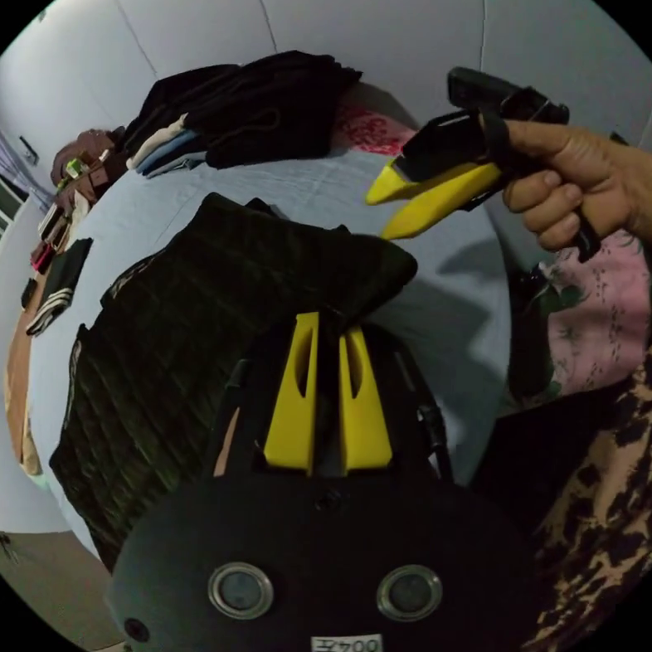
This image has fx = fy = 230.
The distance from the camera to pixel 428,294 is 12 in.
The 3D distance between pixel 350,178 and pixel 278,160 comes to 8 in.
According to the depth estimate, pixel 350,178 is 16 in from the camera.
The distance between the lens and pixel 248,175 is 18 in.
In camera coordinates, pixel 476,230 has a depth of 13 in.
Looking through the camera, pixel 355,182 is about 15 in away.
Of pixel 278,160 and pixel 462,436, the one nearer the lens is pixel 462,436.
